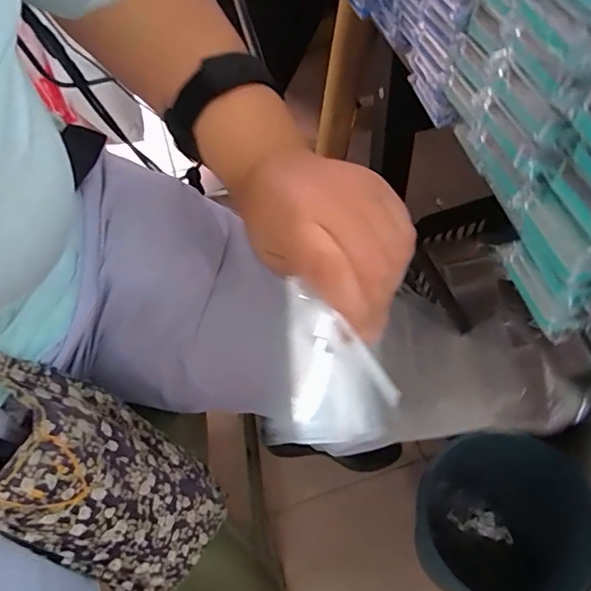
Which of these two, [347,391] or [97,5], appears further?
[97,5]

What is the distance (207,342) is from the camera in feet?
1.338

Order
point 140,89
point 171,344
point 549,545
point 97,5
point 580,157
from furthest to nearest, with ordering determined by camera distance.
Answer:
point 549,545 → point 171,344 → point 140,89 → point 97,5 → point 580,157

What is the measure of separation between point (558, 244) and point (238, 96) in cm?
19.5

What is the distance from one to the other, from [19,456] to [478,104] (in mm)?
343

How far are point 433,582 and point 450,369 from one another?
575mm

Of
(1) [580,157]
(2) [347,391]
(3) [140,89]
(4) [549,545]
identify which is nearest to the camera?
(2) [347,391]

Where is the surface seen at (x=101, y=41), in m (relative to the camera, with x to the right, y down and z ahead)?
(-0.117, -0.153, 0.317)

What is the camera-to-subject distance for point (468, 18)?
316 millimetres

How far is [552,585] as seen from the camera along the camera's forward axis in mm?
706

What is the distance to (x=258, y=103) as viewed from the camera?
0.974ft

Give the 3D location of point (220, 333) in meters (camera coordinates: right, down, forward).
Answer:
(-0.060, 0.032, 0.407)

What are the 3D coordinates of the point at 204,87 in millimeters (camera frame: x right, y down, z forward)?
(-52, -119, 297)

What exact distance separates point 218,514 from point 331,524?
48.1 cm

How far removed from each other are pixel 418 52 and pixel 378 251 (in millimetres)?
238

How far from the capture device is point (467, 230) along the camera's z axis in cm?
89.1

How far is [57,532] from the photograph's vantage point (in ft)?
1.059

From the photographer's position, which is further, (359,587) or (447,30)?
(359,587)

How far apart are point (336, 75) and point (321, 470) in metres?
0.629

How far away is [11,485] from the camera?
29.3cm

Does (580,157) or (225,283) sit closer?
(580,157)

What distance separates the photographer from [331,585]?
2.544ft

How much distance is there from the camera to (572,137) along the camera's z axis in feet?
0.797
